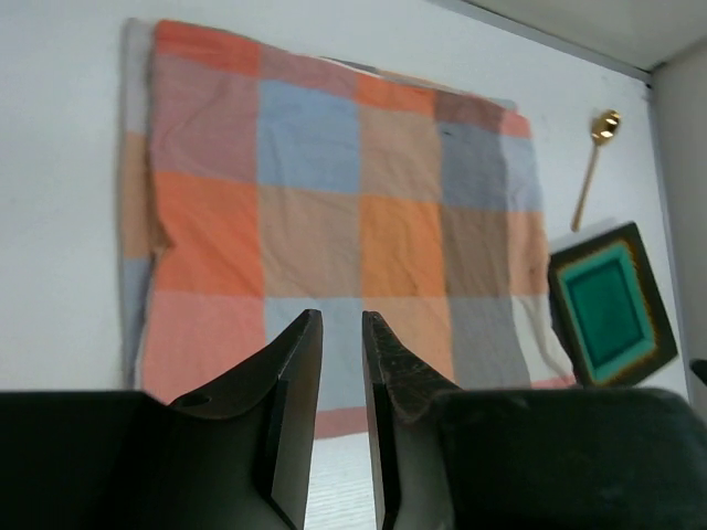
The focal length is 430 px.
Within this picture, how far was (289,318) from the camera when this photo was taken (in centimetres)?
39.4

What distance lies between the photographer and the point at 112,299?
1.097 ft

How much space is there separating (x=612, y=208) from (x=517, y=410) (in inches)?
28.24

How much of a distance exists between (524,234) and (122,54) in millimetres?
458

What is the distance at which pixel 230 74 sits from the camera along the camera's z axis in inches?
15.23

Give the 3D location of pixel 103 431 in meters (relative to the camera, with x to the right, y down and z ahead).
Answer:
(-0.019, 0.012, 0.032)

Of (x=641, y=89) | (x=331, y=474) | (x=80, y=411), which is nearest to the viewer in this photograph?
(x=80, y=411)

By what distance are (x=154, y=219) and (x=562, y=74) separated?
60.1 cm

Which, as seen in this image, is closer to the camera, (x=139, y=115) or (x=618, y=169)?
(x=139, y=115)

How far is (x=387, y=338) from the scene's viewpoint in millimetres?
113

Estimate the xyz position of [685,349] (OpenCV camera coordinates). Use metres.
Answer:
(0.533, 0.127, 0.693)

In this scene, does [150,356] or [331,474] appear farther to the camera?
[331,474]

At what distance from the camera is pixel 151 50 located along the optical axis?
0.366 metres

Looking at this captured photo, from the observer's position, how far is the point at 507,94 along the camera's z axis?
57.0 centimetres

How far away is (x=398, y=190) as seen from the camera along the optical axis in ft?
1.497

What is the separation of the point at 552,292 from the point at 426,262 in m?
0.193

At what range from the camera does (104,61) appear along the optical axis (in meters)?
0.356

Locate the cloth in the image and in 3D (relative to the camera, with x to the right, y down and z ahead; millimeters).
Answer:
[333,211], at (-23, -58, 422)
